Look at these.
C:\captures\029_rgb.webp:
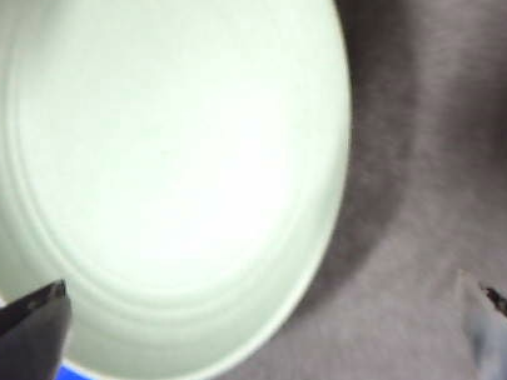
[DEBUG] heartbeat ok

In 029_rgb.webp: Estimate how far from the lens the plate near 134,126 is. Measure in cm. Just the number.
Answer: 23.0
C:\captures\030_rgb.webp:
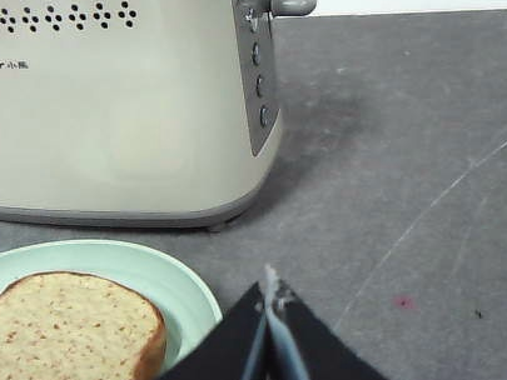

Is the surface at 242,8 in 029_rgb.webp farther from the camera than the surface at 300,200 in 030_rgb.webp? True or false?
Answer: false
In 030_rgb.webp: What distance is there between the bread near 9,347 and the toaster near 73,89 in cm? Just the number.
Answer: 13.8
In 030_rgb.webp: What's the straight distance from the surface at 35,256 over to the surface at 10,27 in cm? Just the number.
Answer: 12.9
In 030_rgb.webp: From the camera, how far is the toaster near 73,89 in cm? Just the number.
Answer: 31.5
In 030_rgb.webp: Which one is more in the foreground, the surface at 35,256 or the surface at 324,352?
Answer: surface at 324,352
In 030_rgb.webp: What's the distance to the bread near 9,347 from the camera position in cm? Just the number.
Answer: 27.5
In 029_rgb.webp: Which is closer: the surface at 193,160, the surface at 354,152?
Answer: surface at 354,152
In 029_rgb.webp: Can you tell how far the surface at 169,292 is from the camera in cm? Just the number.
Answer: 22.8
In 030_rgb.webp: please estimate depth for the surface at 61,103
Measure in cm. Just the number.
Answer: 32.2
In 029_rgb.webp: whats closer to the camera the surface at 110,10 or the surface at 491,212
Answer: surface at 491,212
